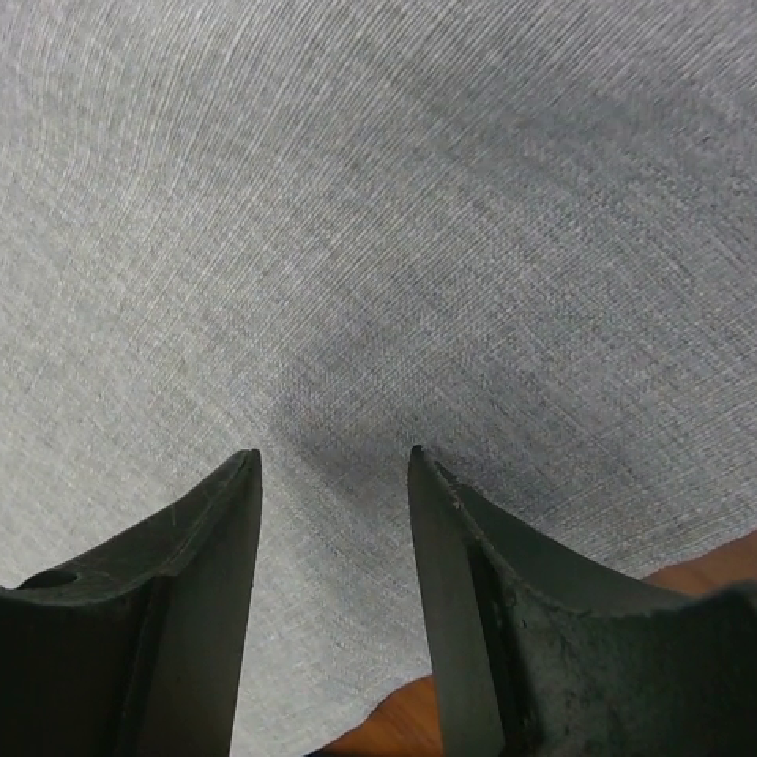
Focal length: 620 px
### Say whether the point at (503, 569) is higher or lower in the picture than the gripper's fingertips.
Lower

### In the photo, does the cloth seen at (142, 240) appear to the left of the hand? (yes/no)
Yes

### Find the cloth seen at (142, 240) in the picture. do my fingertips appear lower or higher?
Lower

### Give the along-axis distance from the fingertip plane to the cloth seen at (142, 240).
Approx. 4.6 centimetres

